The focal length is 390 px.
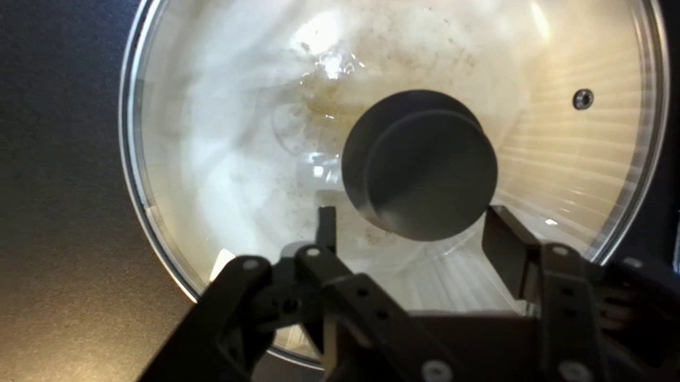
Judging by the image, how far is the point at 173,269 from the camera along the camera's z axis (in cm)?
20.3

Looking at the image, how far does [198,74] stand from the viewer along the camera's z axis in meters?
0.239

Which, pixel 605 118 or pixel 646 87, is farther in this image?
pixel 605 118

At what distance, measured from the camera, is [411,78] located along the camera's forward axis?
0.818ft

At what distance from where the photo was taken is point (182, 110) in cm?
24.3

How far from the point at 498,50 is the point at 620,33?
67 millimetres

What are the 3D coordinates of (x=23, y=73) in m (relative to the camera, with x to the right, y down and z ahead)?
(-0.193, -0.072, 0.237)

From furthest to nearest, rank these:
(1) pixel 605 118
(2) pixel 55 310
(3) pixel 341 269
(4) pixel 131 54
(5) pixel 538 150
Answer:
(2) pixel 55 310, (5) pixel 538 150, (1) pixel 605 118, (4) pixel 131 54, (3) pixel 341 269

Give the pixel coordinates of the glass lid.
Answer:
[319, 143]

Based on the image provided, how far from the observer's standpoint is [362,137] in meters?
0.155

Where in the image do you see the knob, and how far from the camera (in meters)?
[432,175], 0.148 meters

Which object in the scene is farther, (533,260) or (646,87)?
(646,87)

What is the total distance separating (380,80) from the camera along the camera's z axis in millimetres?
249

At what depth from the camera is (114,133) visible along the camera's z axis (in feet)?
0.823

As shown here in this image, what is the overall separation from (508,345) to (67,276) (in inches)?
11.78

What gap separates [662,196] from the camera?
0.958 ft

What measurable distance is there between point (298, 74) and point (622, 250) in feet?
0.916

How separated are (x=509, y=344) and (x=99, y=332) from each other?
305mm

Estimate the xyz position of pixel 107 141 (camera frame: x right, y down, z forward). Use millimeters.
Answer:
(-151, -33, 252)
